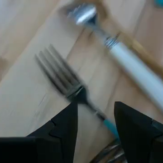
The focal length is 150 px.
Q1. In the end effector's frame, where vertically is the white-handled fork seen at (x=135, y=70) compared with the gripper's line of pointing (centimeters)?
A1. Up 2 centimetres

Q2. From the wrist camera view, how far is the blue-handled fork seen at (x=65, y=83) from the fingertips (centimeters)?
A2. 4 centimetres

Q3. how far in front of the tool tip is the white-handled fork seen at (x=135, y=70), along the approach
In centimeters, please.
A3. 3 centimetres

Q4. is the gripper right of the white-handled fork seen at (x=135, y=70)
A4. Nope

